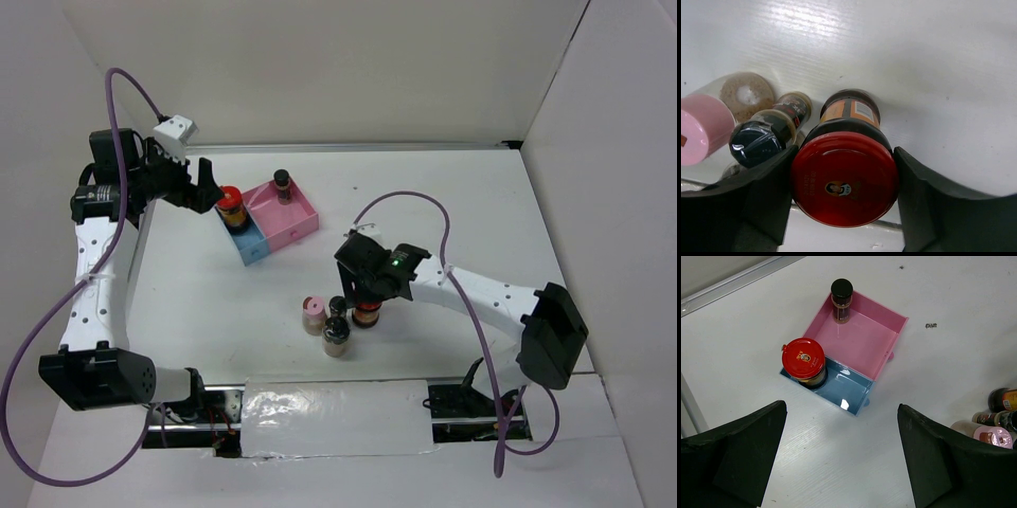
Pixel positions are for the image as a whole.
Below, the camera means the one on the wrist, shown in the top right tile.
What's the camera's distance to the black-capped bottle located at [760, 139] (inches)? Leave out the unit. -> 5.6
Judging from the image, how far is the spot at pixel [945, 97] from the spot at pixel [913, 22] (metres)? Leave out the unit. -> 0.089
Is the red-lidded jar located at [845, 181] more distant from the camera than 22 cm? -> No.
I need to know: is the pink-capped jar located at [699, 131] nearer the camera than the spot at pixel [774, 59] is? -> Yes.
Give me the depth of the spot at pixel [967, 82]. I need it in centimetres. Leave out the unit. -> 22.7
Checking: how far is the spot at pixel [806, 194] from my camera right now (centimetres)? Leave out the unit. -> 11.0
